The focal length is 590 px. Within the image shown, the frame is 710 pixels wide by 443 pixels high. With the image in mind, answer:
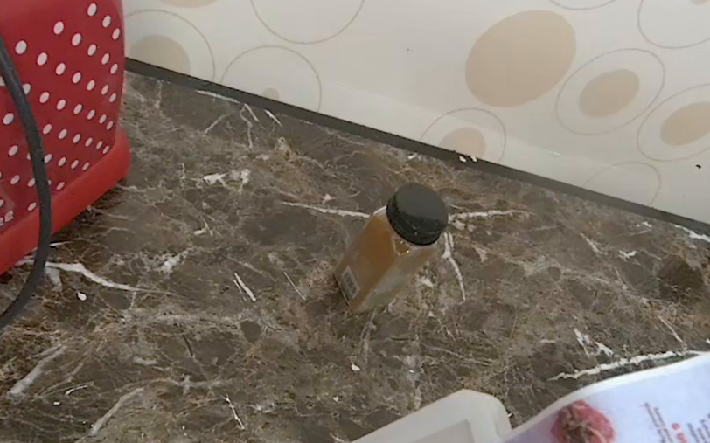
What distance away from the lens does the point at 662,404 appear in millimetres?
180

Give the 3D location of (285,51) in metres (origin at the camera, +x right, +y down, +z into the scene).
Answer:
(-0.070, -0.151, 0.581)

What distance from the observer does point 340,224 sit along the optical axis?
1.724 feet

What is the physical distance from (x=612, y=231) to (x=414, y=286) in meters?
0.293

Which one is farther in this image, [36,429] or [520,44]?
[520,44]

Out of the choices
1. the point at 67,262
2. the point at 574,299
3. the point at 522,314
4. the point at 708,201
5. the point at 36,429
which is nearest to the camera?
the point at 36,429

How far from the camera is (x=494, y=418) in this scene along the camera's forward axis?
8.43 inches

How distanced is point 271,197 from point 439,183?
0.190m

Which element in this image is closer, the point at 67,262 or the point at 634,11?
the point at 67,262

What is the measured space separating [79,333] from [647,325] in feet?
1.786

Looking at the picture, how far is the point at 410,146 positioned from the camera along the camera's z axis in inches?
24.85

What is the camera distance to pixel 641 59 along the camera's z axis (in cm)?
62.8

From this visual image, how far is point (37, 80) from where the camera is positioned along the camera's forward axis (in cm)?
30.0

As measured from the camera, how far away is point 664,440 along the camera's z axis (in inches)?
6.94

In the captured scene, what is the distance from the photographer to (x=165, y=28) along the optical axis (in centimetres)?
54.8

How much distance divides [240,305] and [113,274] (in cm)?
9.5

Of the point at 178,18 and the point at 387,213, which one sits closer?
the point at 387,213

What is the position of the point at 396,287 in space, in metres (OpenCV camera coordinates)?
(0.031, 0.050, 0.464)

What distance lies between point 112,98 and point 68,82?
0.174 feet

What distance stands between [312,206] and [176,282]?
0.147 meters

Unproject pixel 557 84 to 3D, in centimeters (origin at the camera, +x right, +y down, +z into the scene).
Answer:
(20.4, -12.9, 64.2)

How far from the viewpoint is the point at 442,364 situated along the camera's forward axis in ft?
1.598

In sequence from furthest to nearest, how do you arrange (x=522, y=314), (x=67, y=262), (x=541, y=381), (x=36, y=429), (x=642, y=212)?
(x=642, y=212) > (x=522, y=314) > (x=541, y=381) > (x=67, y=262) > (x=36, y=429)
